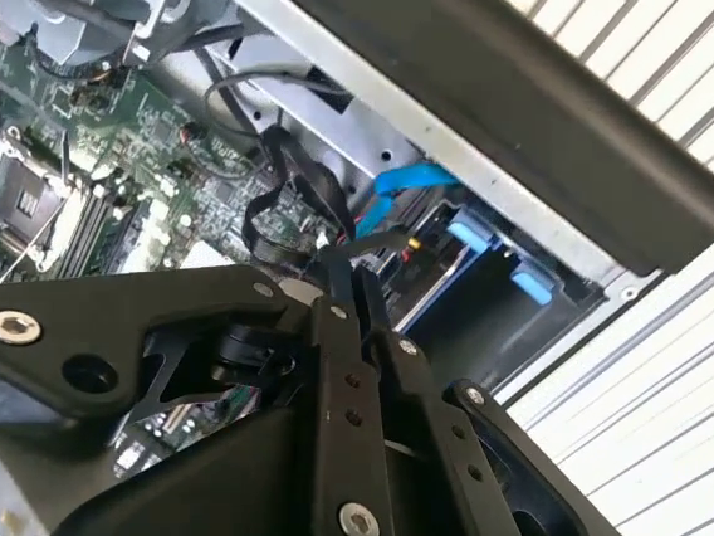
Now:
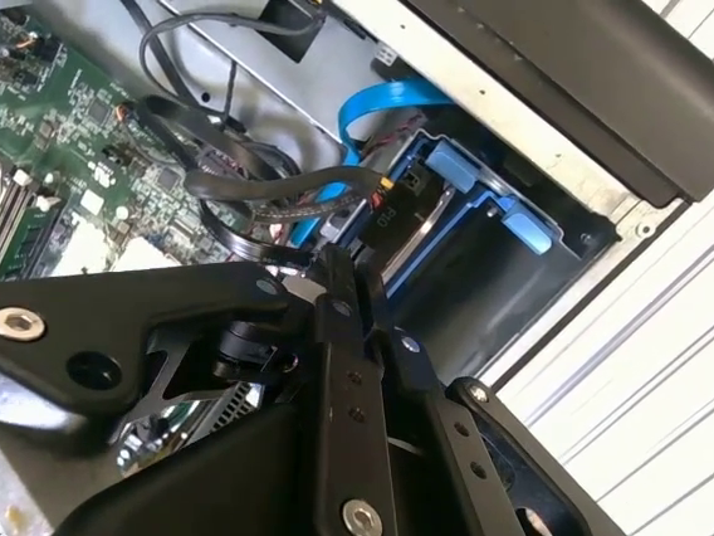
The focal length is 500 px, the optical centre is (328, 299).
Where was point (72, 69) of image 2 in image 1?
[139, 94]
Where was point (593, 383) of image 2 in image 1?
[613, 376]
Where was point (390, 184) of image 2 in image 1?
[417, 243]
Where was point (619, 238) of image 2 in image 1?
[606, 298]
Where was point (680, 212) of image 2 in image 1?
[659, 281]
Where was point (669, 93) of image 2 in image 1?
[652, 186]
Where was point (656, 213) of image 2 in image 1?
[639, 280]
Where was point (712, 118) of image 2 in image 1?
[688, 207]
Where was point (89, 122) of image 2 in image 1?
[155, 140]
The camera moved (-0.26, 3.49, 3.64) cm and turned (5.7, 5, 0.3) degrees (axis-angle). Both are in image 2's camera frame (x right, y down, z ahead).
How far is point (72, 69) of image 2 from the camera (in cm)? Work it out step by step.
Same point in image 1: (139, 94)
Lens distortion: small
Corrected for the turn = (139, 94) rotated by (-5.7, -5, -0.3) degrees = (94, 145)
Shift in y = 145 - 69 = 76 px
Pixels from centre = 145 - 299 = -154 px
Depth = (focal length * move down - pixels from centre * move ahead) / shift = (500 * 3.49 - (-154) * 3.64) / 76 = (1745 - (-560.56)) / 76 = 2305.56 / 76 = 30.3 cm
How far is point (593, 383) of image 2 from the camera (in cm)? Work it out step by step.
Same point in image 1: (613, 376)
Lens distortion: small
Corrected for the turn = (613, 376) rotated by (-5.7, -5, -0.3) degrees = (563, 422)
Shift in y = 422 - 383 = 39 px
Pixels from centre = 422 - 299 = 123 px
Depth = (focal length * move down - pixels from centre * move ahead) / shift = (500 * 3.49 - 123 * 3.64) / 39 = (1745 - 447.72) / 39 = 1297.28 / 39 = 33.3 cm
